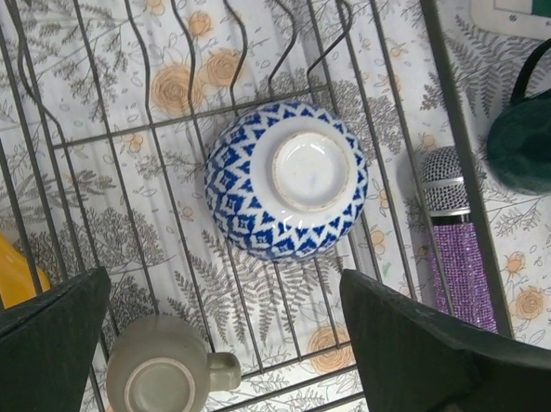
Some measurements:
> would 14 centimeters of forward travel leave the gripper short of the bowl @ (286, 181)
Return a boolean.
false
> What lateral correction lines the TCP up with the cup @ (160, 376)?
3.5 centimeters to the left
> In which direction and by how much should the end effector translate sideways to align with the bowl @ (286, 181)?
3.7 centimeters to the right
